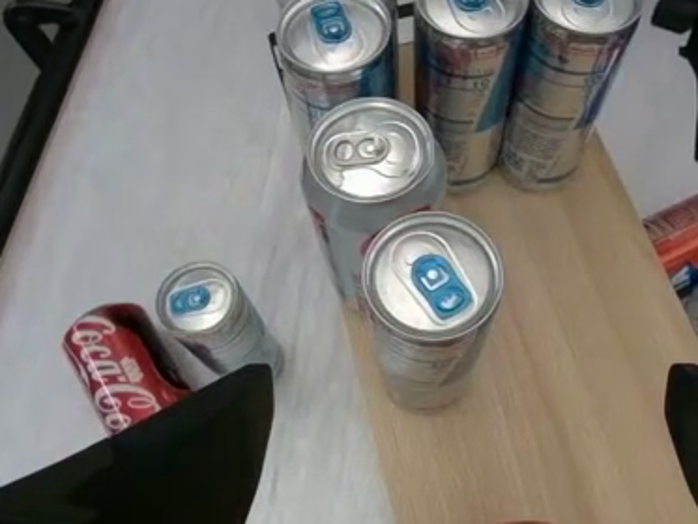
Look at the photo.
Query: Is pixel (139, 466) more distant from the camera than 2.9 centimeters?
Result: yes
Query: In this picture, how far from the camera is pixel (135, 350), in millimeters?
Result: It's 453 millimeters away.
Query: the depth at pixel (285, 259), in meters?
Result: The camera is 0.542 meters from pixel (285, 259).
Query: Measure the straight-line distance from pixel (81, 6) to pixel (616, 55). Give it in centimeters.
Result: Around 59.0 centimeters.
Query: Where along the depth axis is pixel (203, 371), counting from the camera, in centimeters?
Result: The camera is 50.6 centimeters from pixel (203, 371).
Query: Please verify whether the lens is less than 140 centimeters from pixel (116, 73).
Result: yes
